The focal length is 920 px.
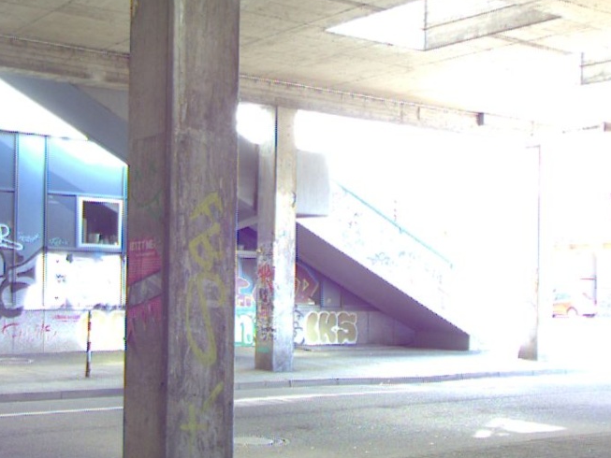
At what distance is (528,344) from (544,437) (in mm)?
12470

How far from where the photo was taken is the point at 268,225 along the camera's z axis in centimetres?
1600

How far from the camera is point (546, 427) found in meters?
9.77

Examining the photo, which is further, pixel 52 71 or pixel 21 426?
pixel 52 71

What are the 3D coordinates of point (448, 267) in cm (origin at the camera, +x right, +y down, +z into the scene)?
(313, 85, 2146)

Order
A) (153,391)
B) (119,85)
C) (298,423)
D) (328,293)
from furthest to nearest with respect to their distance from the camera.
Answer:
(328,293), (298,423), (119,85), (153,391)

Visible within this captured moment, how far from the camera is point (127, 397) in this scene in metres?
5.31

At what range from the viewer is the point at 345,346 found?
19.6m

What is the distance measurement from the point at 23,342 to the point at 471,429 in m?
10.1

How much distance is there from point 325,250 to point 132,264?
14.8 metres

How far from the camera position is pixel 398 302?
2185cm

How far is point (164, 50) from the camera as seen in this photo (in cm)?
521

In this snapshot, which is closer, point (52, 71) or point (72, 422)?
point (72, 422)

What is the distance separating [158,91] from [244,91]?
10.6 m

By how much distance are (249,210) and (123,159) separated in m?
11.2

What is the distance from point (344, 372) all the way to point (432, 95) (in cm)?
579

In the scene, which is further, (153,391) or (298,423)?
(298,423)

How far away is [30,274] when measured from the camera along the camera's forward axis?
16.9m

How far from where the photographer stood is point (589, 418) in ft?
34.5

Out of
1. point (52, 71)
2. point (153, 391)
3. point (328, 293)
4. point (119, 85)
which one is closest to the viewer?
point (153, 391)

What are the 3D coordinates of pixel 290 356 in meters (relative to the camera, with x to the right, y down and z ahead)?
(-0.32, 2.29, 17.19)

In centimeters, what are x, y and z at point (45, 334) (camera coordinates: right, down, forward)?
(-497, 192, 1705)

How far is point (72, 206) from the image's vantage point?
17.6 metres
